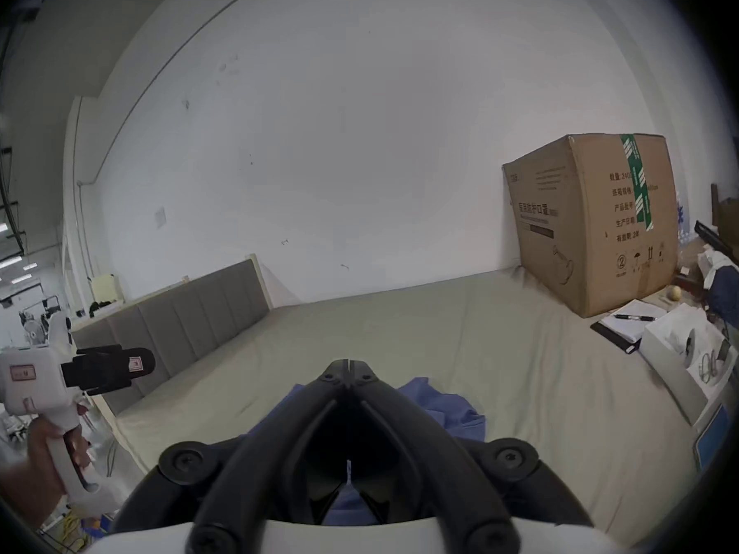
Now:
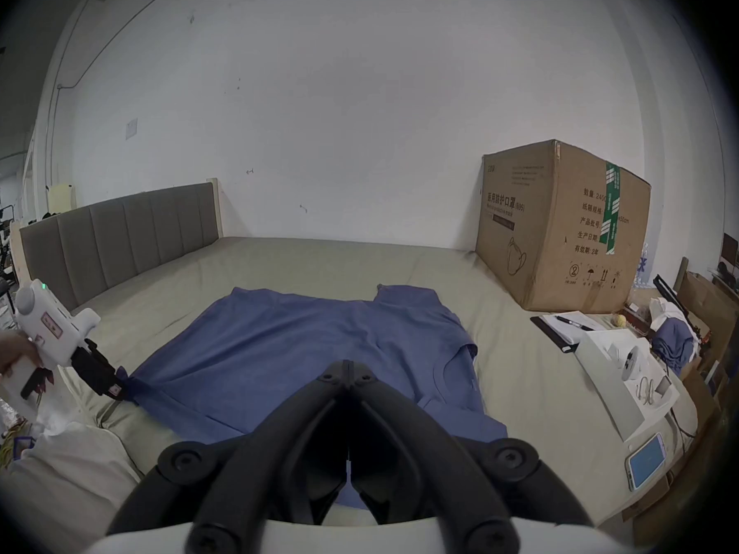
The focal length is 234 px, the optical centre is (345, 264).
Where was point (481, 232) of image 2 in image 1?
[522, 244]
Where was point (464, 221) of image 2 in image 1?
[503, 238]
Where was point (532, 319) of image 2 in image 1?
[592, 326]
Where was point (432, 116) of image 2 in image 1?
[442, 143]
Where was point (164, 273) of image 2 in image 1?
[223, 355]
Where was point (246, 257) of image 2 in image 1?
[301, 326]
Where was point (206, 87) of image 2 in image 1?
[221, 168]
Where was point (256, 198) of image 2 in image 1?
[296, 266]
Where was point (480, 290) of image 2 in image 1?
[536, 309]
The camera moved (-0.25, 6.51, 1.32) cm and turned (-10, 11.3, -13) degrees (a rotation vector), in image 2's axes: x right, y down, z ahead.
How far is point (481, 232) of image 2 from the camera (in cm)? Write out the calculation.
Same point in image 1: (522, 244)
Lens distortion: too large to triangulate
Depth ~ 102.6 cm
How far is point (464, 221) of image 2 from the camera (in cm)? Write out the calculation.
Same point in image 1: (503, 238)
Lens distortion: too large to triangulate
Depth ~ 108.4 cm
